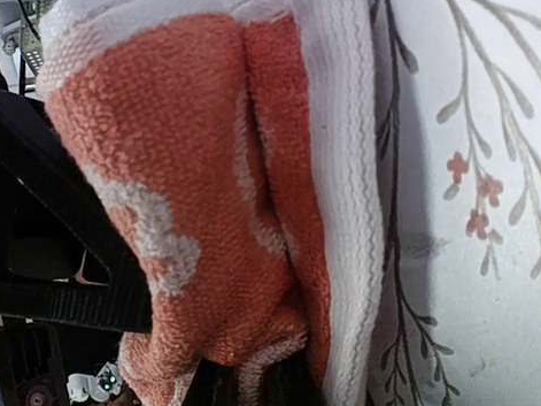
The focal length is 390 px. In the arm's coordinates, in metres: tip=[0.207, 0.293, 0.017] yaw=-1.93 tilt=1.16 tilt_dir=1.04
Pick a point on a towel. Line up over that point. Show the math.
Towel: at (215, 116)
Where the gripper would land: (251, 355)
Offset right in the image ≈ 0.007 m (measured in the arm's xy plane; from this camera angle, the point appears left of the landing spot)
Offset up in the image ≈ 0.064 m
Image right, in the arm's axes = (cos(yaw), sin(yaw)) = (cos(-1.93), sin(-1.93)) = (-0.352, -0.936)
Image up, in the arm's axes = (-sin(yaw), cos(yaw)) = (0.936, -0.352)
Move = offset right × image right + offset up × image up = 0.007 × (-0.352, -0.936) + 0.064 × (0.936, -0.352) = (0.057, -0.029) m
Goal = tip + move = (0.207, 0.293) + (0.057, -0.029) = (0.264, 0.264) m
Length of the move = √(0.057² + (-0.029)²) = 0.064 m
Lined up already (within 0.02 m)? 0.064 ≥ 0.02, so no
